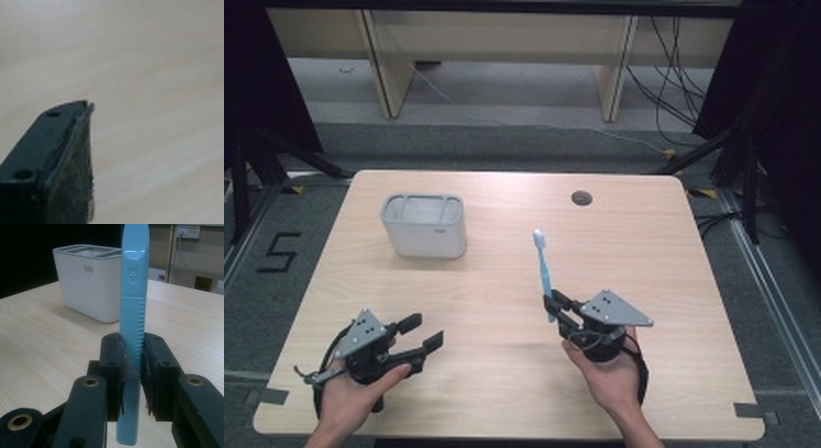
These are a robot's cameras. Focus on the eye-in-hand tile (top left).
How far is the point at (x=208, y=21) beyond the point at (x=112, y=140) as seen from the camera? -> roughly 118 millimetres
Does the point at (x=19, y=7) fall at a range of less than 780 millimetres from the camera? -> yes
whats closer to the camera the point at (x=50, y=173) or the point at (x=17, y=77) -> the point at (x=50, y=173)
Let me know the depth of the point at (x=58, y=93). -> roughly 246 millimetres
Depth reading at the point at (x=56, y=175)? -> roughly 74 millimetres
Can you estimate how far the point at (x=50, y=173) is from the point at (x=112, y=140)? -> roughly 148 millimetres
Give me the direct distance from the point at (x=17, y=77) to the point at (x=56, y=175). -> roughly 186 millimetres
Measure the point at (x=19, y=7) to the point at (x=208, y=21), straight line. -> roughly 140 millimetres
